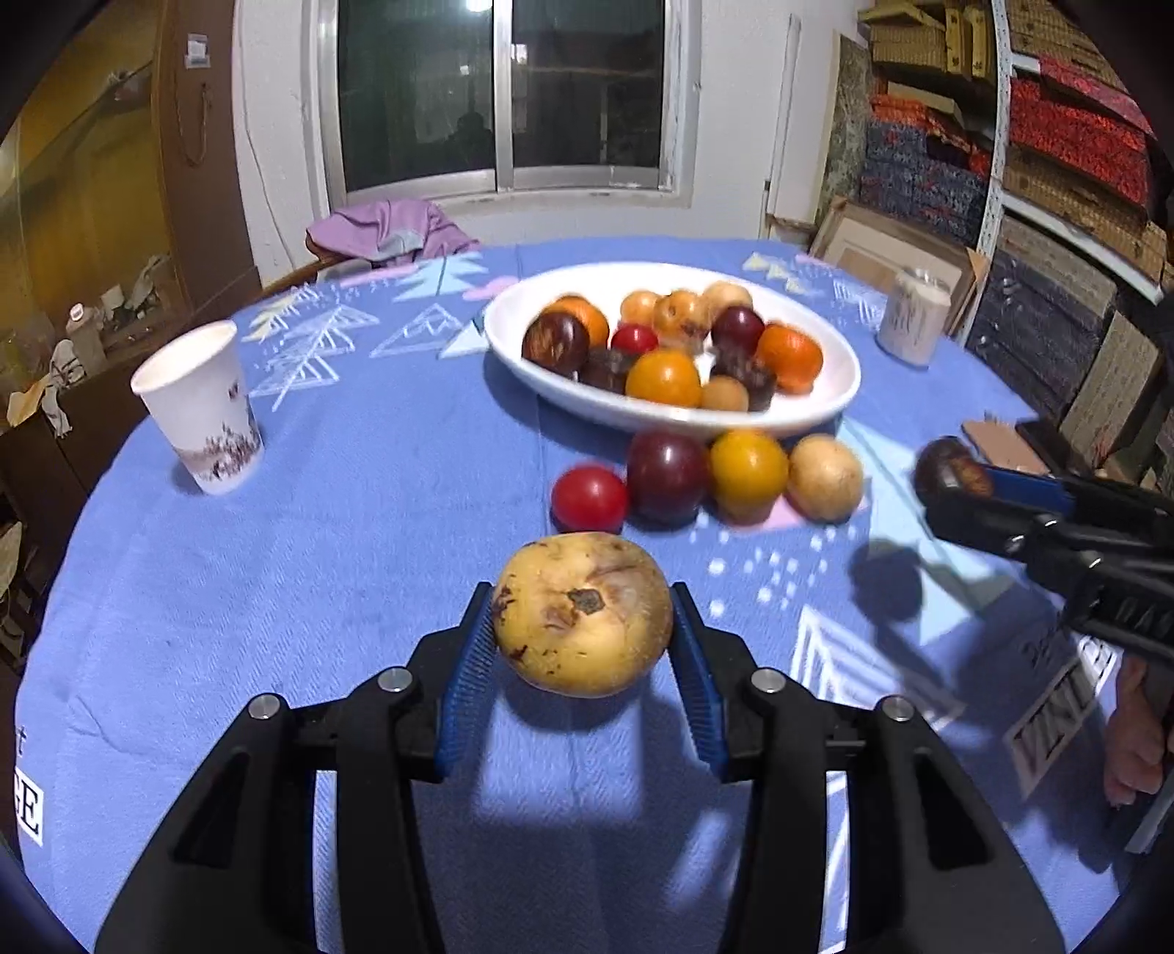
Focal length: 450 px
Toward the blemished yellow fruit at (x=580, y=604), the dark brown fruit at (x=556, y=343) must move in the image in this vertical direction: down.
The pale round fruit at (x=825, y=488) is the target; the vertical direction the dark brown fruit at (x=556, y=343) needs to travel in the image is down.
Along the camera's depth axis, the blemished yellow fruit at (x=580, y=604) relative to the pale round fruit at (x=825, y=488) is closer.
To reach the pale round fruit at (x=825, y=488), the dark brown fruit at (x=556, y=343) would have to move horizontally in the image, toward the right.
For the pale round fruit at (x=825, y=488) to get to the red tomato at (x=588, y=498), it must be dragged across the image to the left.
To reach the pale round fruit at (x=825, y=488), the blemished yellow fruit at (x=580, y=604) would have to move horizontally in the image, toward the right.
